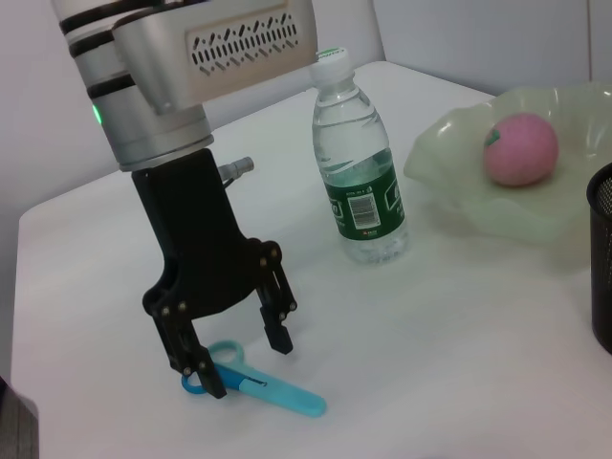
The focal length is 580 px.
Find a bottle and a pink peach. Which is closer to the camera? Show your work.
Bottle: pixel (360, 163), depth ≈ 44.7 cm
Pink peach: pixel (520, 147), depth ≈ 50.3 cm
Depths: 44.7 < 50.3
Closer to the camera: bottle
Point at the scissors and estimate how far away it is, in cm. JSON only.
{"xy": [277, 394], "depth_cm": 40.1}
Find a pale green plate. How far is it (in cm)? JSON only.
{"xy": [458, 195], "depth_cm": 53.5}
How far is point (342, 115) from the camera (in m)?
0.43
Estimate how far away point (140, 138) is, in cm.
31.1
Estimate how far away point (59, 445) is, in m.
0.43
